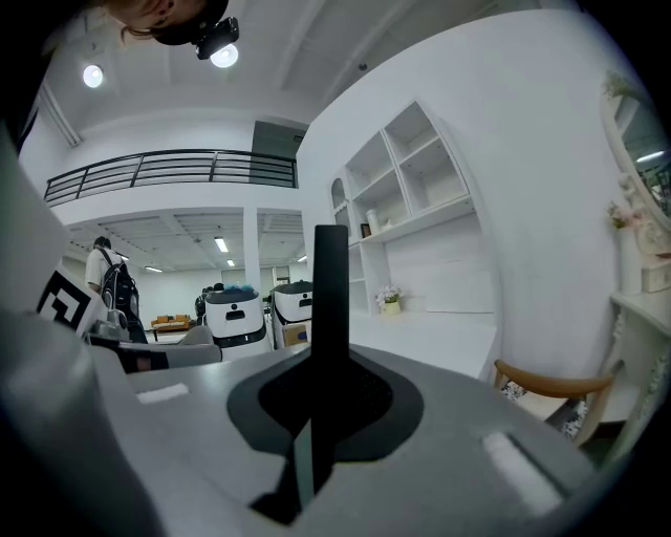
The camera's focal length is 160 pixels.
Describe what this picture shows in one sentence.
A fisheye view of a bright white indoor space shows a gripper-like device with a dark upright bar in front, white shelves and a wooden-backed chair to the right, and a person with a backpack near white machines on the left under a railed balcony.
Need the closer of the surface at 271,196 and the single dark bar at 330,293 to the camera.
The single dark bar at 330,293 is nearer.
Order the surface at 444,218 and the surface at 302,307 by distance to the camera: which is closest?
The nearer one is the surface at 444,218.
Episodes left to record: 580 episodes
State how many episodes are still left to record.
There are 580 episodes left to record.
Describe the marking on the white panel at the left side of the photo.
A black-and-white square fiducial-style pattern
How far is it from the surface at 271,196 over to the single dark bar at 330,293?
Close to 9.2 ft.
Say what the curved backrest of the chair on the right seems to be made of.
Wood
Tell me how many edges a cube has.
A cube has 12 edges.
